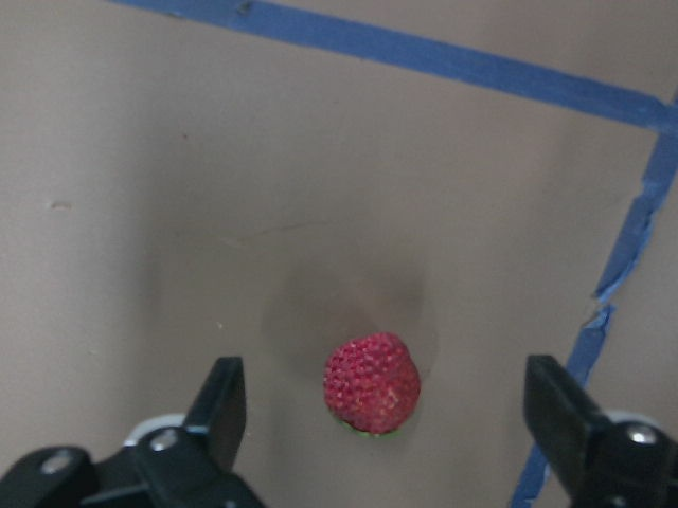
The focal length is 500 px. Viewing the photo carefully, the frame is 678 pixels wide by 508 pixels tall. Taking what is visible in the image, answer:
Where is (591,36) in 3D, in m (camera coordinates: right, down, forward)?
(0.073, -0.064, 0.147)

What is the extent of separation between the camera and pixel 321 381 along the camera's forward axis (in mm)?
181

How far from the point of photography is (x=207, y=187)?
16.4 cm

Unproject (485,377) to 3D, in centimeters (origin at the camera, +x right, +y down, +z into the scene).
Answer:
(5.0, 4.5, 17.8)

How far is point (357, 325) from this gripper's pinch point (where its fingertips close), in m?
0.02

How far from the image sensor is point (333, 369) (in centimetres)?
16.2

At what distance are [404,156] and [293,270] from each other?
2.10 inches

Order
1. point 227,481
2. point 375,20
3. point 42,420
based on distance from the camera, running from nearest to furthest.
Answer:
1. point 227,481
2. point 375,20
3. point 42,420

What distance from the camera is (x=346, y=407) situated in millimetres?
156

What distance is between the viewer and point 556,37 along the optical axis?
0.15 m

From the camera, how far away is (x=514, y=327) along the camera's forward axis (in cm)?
17.3

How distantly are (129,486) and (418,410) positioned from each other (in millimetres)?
114

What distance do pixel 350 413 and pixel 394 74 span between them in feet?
0.35

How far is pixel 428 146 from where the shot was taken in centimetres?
15.8

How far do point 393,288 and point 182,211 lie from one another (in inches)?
2.99

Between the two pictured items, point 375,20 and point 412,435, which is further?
point 412,435

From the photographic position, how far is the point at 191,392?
0.18 meters

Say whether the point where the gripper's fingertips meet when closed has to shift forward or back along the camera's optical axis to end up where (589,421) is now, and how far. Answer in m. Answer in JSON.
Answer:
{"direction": "back", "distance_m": 0.050}

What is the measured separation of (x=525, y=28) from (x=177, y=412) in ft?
0.58

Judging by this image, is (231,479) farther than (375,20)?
No

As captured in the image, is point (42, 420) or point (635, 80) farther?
point (42, 420)

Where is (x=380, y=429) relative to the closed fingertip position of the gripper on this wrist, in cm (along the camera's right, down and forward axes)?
(-0.1, 1.7, -0.2)

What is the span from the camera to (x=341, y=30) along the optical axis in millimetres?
149

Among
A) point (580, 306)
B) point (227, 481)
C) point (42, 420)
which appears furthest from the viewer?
point (42, 420)

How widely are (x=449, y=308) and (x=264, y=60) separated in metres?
0.10

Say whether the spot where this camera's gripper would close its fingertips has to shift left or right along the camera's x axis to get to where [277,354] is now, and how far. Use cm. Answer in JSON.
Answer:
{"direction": "left", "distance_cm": 3.7}

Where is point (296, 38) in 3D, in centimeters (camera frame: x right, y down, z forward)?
(-1.6, -6.5, 15.0)
